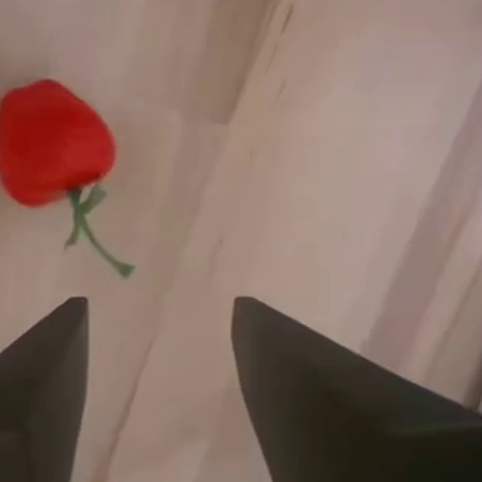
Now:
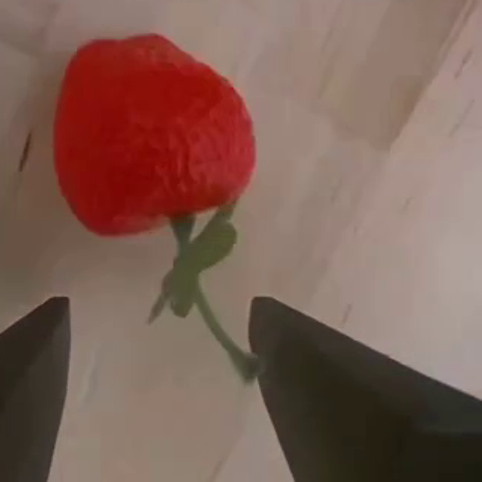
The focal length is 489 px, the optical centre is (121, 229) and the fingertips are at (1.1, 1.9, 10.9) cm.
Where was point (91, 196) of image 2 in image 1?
[19, 184]
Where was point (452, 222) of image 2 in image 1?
[285, 166]
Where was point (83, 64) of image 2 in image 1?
[6, 103]
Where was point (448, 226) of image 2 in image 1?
[282, 169]
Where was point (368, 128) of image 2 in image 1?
[210, 111]
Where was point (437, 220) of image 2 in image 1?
[273, 166]
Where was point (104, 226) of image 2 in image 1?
[31, 202]
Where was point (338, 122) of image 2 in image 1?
[186, 111]
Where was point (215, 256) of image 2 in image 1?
[91, 206]
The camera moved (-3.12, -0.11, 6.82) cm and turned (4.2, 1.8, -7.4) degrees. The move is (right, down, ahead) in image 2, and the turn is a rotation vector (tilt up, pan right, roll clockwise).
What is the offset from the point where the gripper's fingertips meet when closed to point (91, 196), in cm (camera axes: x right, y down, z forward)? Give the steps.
In image 1: (19, 184)
Lens distortion: small
Corrected for the turn = (19, 184) rotated by (-4.2, -1.8, 7.4) degrees = (8, 206)
Parallax in x = 8 - 91 = -83 px
Pixels from centre = 8 - 121 = -113 px
Depth = (focal length * move right - pixels from centre * move ahead) / parallax = (489 * (-3.12) - (-113) * 6.82) / (-83) = (-1525.68 - (-770.66)) / (-83) = -755.02 / (-83) = 9.1 cm
Right of the camera = (x - centre x) * depth / focal length = (91 - 121) * 9.1 / 489 = -0.6 cm
Down from the camera = (y - centre y) * depth / focal length = (196 - 229) * 9.1 / 489 = -0.6 cm
From the fingertips = (right, down, depth) - fingertips = (-0.6, -0.6, 9.1) - (1.1, 1.9, 10.9) = (-1.7, -2.5, -1.8) cm
Between the fingers? no
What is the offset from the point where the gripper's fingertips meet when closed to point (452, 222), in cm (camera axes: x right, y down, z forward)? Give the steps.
In image 1: (285, 166)
Lens distortion: small
Corrected for the turn = (285, 166) rotated by (-4.2, -1.8, 7.4) degrees = (272, 223)
Parallax in x = 272 - 452 = -180 px
Pixels from centre = 272 - 121 = 151 px
Depth = (focal length * move right - pixels from centre * move ahead) / parallax = (489 * (-3.12) - 151 * 6.82) / (-180) = (-1525.68 - 1029.82) / (-180) = -2555.5 / (-180) = 14.2 cm
Right of the camera = (x - centre x) * depth / focal length = (452 - 121) * 14.2 / 489 = 9.6 cm
Down from the camera = (y - centre y) * depth / focal length = (222 - 229) * 14.2 / 489 = -0.2 cm
From the fingertips = (right, down, depth) - fingertips = (9.6, -0.2, 14.2) - (1.1, 1.9, 10.9) = (8.5, -2.1, 3.3) cm
Between the fingers? no
